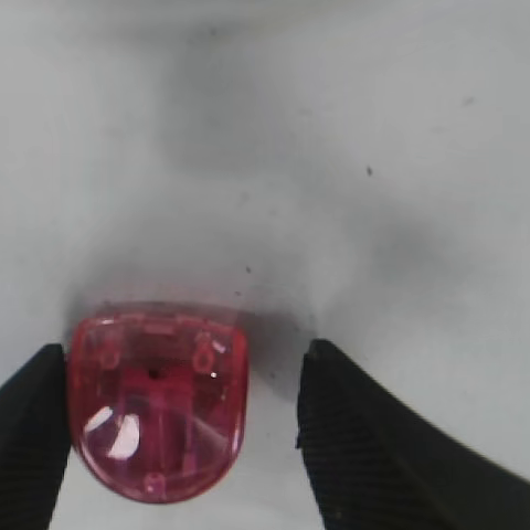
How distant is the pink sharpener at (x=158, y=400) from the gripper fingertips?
0.014m
